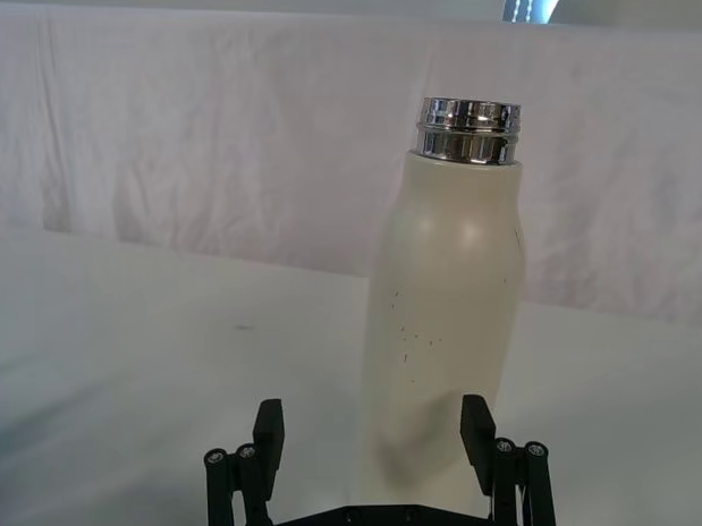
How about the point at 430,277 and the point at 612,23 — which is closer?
the point at 430,277

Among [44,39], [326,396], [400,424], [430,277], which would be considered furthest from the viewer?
[44,39]

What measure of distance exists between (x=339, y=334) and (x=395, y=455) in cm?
24.2

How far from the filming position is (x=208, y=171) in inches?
24.98

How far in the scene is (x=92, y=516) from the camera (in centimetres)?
24.7

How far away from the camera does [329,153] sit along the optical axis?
585mm

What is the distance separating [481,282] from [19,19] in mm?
756

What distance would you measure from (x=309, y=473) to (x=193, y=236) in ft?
1.575

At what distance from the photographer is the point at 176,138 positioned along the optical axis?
629mm

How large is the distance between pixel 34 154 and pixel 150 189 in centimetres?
20.0

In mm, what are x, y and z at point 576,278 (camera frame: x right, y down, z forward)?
(293, 20, 574)

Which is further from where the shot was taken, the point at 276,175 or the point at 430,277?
the point at 276,175

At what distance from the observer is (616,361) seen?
16.91 inches

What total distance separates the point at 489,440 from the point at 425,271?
0.217 ft

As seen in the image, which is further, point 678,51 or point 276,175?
point 276,175

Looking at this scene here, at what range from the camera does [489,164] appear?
17.3 centimetres

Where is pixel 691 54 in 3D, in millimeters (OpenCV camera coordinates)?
(360, -220, 467)

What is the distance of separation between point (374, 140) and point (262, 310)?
254mm

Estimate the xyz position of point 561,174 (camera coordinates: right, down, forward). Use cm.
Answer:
(25.4, -10.7, 53.4)

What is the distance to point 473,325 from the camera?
0.598ft

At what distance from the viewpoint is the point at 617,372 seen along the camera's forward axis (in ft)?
1.352

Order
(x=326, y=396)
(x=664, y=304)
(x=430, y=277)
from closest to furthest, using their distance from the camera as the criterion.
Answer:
(x=430, y=277) → (x=326, y=396) → (x=664, y=304)

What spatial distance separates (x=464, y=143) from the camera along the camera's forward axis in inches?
6.76
